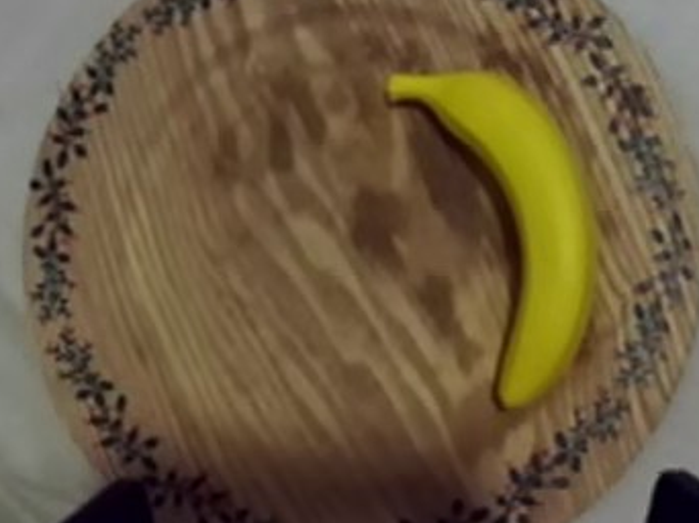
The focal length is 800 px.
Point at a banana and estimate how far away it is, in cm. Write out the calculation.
Location: (550, 223)
Endpoints: (466, 72), (571, 364)
Apparent size = √((571 - 466)² + (364 - 72)²) = 310 px
True size ≈ 14.2 cm
Distance = focal length × true size / apparent size = 800 × 14.2 / 310 = 36.6 cm
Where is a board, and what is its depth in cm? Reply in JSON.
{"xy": [252, 295], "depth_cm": 37.7}
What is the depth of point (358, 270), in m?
0.372
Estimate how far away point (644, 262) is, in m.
0.347
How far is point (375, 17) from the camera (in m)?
0.379
